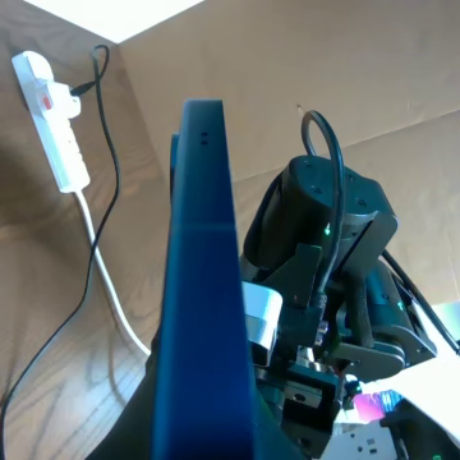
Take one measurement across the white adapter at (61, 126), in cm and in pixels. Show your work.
True span ≈ 20.2 cm
Opposite edges: (33, 52), (85, 186)
Span in pixels = √((85 - 33)² + (186 - 52)²) = 144 px
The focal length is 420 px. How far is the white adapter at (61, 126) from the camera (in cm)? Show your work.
Distance = focal length × true span / span in pixels = 420 × 20.2 / 144 = 58.9 cm
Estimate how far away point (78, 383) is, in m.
0.53
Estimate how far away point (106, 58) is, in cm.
90.5
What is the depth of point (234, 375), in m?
0.06
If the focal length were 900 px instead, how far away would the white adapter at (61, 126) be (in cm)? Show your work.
Distance = focal length × true span / span in pixels = 900 × 20.2 / 144 = 126.2 cm
